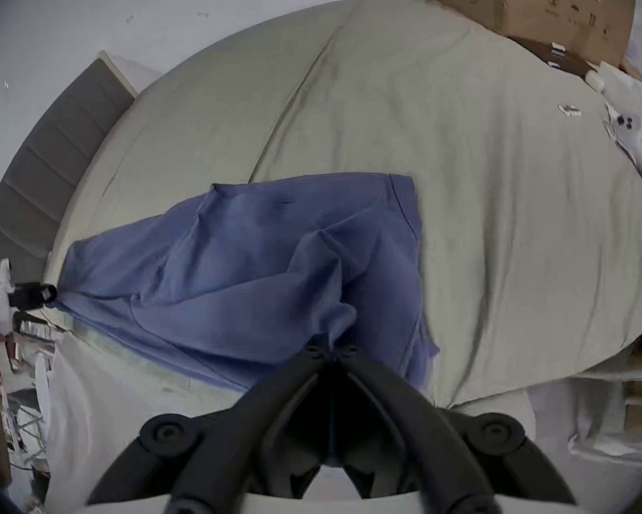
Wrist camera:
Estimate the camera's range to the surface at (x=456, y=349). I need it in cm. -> 13.0 cm.
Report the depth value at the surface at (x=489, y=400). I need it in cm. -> 11.1 cm.
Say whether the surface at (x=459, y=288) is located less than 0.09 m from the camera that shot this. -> No.
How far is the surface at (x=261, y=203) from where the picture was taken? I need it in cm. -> 19.2 cm.
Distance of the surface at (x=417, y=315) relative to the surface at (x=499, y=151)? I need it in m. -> 0.175 m.
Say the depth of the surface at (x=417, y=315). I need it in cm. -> 14.2 cm.
